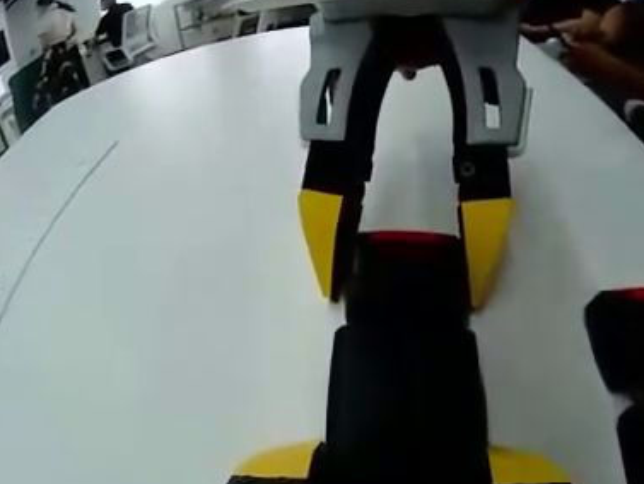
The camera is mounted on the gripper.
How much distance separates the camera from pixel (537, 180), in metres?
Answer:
0.213
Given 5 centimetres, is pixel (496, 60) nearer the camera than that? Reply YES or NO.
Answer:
NO
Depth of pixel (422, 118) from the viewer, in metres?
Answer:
0.289
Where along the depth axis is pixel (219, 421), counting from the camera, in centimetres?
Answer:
13.4
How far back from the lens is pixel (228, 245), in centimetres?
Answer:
20.9
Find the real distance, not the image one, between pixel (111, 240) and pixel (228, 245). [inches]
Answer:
4.2
